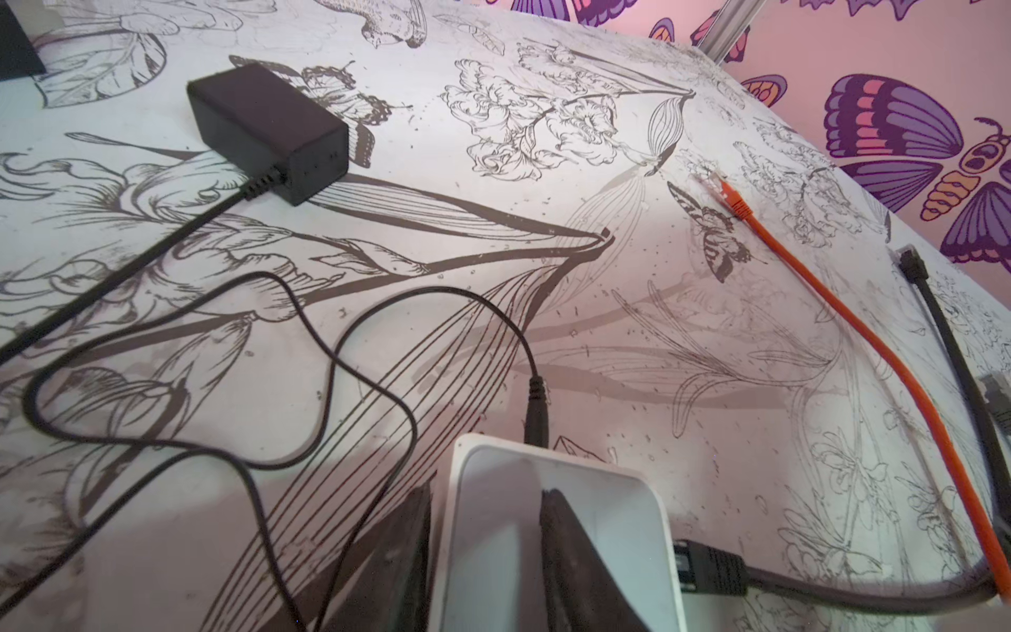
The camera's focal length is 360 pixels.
<question>Which side of the black power adapter needs a block so the white switch can't slide sideways into it, right or left, from the camera's view?
A. left
B. right</question>
<answer>B. right</answer>
<question>Where would the black power adapter land, top or bottom, once the image is given a quarter-turn clockwise?
A. bottom
B. top</question>
<answer>B. top</answer>
